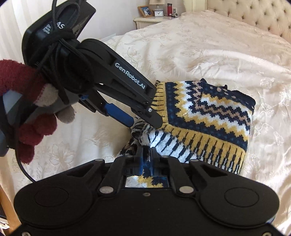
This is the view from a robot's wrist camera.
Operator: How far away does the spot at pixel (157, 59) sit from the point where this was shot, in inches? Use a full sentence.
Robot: From the lens, the spot at pixel (157, 59) is about 17.5 in away.
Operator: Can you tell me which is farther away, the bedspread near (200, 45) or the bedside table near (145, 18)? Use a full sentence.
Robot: Between the bedspread near (200, 45) and the bedside table near (145, 18), the greater distance from the camera belongs to the bedside table.
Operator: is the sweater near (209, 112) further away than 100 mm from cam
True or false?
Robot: true
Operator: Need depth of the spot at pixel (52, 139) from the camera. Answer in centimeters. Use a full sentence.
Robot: The estimated depth of the spot at pixel (52, 139) from the camera is 26.6 cm.
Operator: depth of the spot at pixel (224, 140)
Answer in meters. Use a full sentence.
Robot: In this image, the depth of the spot at pixel (224, 140) is roughly 0.187 m.
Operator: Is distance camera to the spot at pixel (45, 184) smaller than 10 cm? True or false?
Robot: true
